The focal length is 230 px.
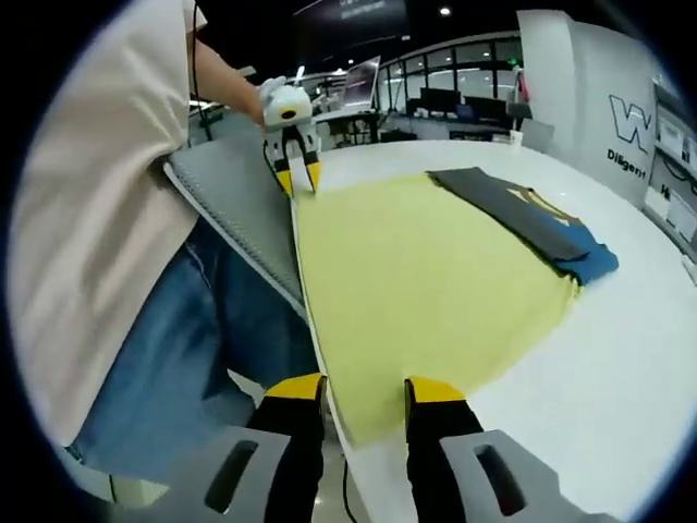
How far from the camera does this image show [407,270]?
0.213 metres

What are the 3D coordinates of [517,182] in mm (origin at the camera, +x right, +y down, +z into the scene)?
(351, -203, 403)

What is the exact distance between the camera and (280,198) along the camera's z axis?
380 mm

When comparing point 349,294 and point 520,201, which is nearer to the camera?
point 349,294

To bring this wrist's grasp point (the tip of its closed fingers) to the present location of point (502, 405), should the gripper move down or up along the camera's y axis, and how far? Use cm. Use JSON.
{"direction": "down", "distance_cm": 2.9}

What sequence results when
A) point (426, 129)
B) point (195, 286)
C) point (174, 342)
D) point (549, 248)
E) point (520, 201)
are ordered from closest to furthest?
1. point (174, 342)
2. point (195, 286)
3. point (549, 248)
4. point (520, 201)
5. point (426, 129)

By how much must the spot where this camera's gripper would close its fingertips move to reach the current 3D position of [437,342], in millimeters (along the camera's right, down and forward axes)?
(42, -6, 24)

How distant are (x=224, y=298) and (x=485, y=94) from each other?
15.015 ft

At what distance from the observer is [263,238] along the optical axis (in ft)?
0.711

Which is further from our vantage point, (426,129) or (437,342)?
(426,129)

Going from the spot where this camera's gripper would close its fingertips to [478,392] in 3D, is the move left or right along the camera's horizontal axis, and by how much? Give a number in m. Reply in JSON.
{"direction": "right", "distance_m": 0.063}

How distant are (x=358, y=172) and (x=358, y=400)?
45.2 centimetres

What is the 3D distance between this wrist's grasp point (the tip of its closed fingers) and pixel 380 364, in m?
0.018

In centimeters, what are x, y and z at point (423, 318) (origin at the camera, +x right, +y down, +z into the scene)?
(4.7, 3.5, 17.0)

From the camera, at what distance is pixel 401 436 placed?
10.6 cm

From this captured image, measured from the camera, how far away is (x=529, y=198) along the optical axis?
0.326 metres

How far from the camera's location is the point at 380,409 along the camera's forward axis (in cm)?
12.1

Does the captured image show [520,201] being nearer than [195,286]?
No

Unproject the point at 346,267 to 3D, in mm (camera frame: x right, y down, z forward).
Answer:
(-14, -5, 225)

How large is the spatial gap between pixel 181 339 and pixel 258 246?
0.360ft

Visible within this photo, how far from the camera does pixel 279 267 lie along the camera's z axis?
212 millimetres

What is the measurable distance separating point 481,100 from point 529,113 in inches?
50.60

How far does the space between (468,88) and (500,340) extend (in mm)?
4830

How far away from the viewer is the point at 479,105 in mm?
2509

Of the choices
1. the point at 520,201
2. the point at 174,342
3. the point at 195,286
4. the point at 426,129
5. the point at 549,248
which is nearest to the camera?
the point at 174,342

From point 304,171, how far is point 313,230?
32.8 cm

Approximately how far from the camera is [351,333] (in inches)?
6.53
